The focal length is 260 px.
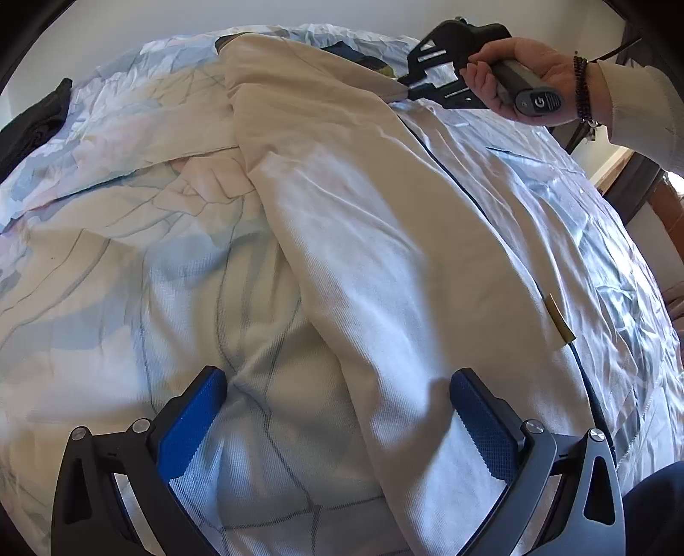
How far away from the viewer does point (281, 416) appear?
0.300ft

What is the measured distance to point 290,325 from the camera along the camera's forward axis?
0.359 feet

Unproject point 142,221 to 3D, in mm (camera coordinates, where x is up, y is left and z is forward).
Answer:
(45, 128, 131)

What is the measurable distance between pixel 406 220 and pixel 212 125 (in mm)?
204

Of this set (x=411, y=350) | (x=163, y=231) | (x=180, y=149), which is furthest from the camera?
(x=180, y=149)

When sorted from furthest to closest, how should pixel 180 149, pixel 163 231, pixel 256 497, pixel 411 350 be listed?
pixel 180 149 > pixel 163 231 > pixel 411 350 > pixel 256 497

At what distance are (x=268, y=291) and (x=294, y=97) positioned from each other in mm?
218

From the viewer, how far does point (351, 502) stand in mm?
78

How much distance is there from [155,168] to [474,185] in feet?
0.863

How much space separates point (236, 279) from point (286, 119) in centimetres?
16.5

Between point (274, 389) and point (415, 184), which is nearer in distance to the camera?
point (274, 389)

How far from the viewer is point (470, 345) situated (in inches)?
4.46

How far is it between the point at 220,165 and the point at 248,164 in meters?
0.023

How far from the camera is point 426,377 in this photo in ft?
0.336

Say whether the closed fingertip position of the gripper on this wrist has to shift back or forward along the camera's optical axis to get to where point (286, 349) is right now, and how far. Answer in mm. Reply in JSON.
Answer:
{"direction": "back", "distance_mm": 26}

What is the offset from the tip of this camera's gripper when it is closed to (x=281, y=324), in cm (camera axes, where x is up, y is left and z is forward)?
(2.1, 2.5, -2.1)

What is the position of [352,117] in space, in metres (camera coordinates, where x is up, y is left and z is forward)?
(0.154, -0.011, 0.198)

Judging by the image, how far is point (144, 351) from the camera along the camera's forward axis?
0.309ft

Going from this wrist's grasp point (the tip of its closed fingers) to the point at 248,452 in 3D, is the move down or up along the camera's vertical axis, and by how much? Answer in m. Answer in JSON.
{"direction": "down", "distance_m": 0.026}

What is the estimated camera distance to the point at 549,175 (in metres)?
0.281

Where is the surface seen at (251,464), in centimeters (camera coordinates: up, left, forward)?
(-6.6, 3.4, 8.0)

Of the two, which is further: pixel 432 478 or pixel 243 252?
pixel 243 252

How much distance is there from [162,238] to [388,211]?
135mm

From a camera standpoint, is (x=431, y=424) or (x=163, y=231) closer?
(x=431, y=424)

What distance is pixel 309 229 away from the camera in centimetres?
13.2

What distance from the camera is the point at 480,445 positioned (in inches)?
2.79

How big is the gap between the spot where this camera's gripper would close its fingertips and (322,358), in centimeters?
2.8
